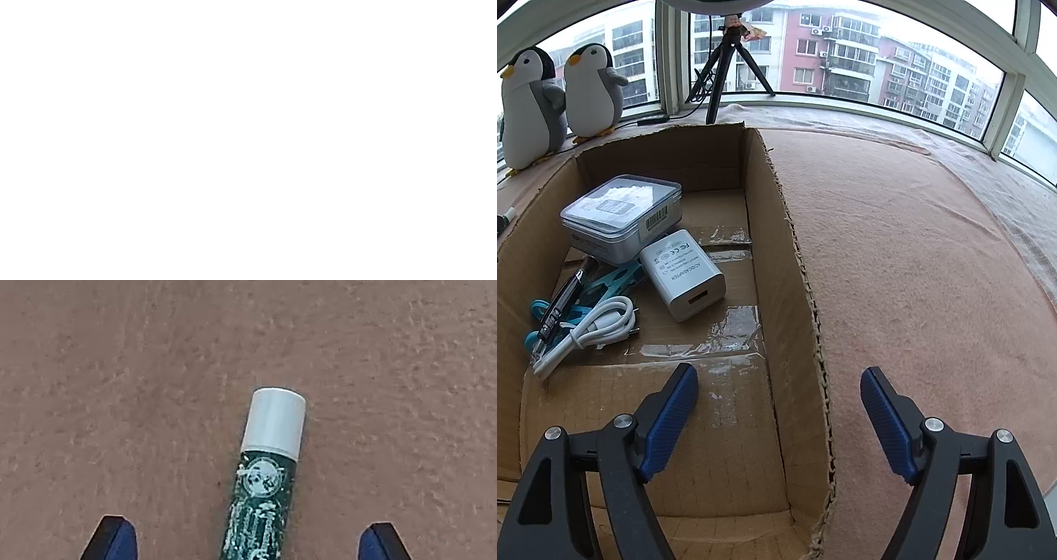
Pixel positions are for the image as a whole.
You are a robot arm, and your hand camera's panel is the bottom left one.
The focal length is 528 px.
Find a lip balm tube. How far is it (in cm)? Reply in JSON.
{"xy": [256, 522], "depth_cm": 13.0}
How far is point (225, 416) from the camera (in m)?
0.155
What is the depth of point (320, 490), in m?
0.149
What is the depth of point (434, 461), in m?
0.154
